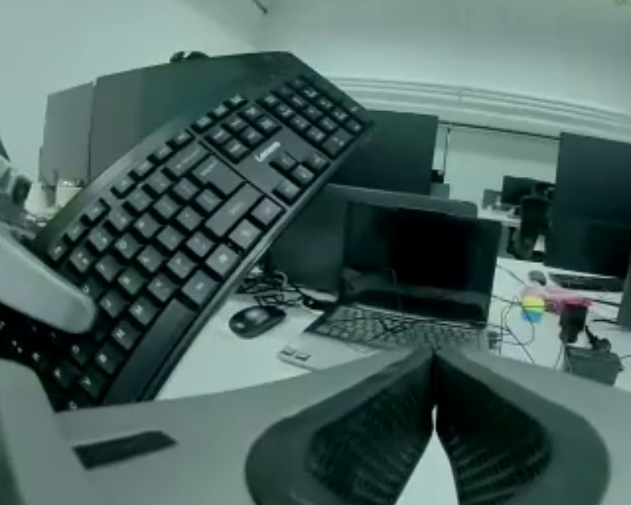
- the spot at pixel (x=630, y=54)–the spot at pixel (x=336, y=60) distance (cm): 376
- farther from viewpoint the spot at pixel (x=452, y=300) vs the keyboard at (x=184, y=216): spot at pixel (x=452, y=300)
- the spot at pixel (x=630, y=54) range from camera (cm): 160
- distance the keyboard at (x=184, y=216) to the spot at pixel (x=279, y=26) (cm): 458
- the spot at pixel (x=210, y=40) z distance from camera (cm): 313
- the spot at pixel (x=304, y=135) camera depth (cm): 28
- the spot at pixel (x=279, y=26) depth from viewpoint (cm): 361
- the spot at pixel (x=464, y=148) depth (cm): 319
